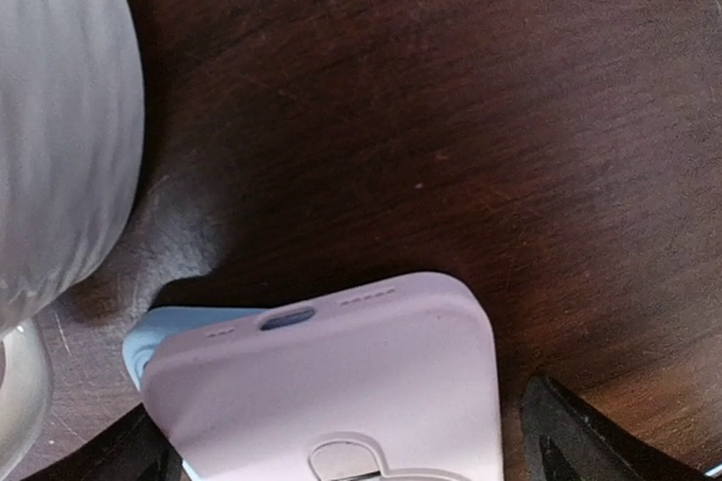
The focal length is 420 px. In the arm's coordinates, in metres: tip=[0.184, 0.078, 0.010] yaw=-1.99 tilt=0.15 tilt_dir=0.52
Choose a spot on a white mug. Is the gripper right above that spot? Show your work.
White mug: at (45, 76)
Going straight down, the gripper lands at: (353, 411)
Error right in the picture ≈ -0.039 m
Error up in the picture ≈ 0.082 m
Picture right, in the arm's axes = (cos(yaw), sin(yaw)) = (cos(-1.99), sin(-1.99)) = (-0.407, -0.913)
Picture up, in the arm's axes = (-sin(yaw), cos(yaw)) = (0.913, -0.407)
Move = error right · picture right + error up · picture up = -0.039 · (-0.407, -0.913) + 0.082 · (0.913, -0.407) = (0.091, 0.002) m
Goal = tip + move = (0.184, 0.078) + (0.091, 0.002) = (0.275, 0.080) m
Distance to move = √(0.091² + 0.002²) = 0.091 m
Lined up (within 0.02 m)? 0.091 ≥ 0.02, so no
